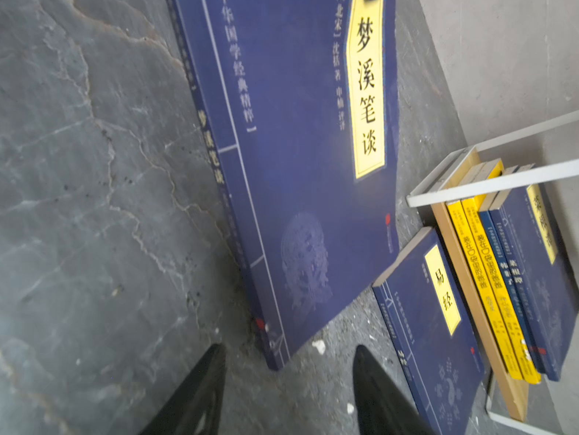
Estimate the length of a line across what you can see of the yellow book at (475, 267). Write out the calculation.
Real size ≈ 20.8 cm
Edges: (452, 201), (516, 379)
Size in pixels = √((516 - 452)² + (379 - 201)²) = 189 px
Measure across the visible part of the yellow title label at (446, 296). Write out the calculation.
Real size ≈ 9.2 cm
Edges: (430, 250), (456, 326)
Size in pixels = √((456 - 430)² + (326 - 250)²) = 80 px
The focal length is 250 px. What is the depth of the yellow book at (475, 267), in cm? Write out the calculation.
Distance from the camera = focal length × real size / size in pixels = 250 × 20.8 / 189 = 27.5 cm
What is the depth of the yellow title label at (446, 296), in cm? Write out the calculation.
Distance from the camera = focal length × real size / size in pixels = 250 × 9.2 / 80 = 28.8 cm
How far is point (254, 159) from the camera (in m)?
0.110
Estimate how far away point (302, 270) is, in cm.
14.4
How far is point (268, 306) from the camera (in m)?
0.132
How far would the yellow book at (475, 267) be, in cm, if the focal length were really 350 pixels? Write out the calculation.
Distance from the camera = focal length × real size / size in pixels = 350 × 20.8 / 189 = 38.5 cm
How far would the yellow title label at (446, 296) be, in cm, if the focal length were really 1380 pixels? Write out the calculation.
Distance from the camera = focal length × real size / size in pixels = 1380 × 9.2 / 80 = 158.7 cm
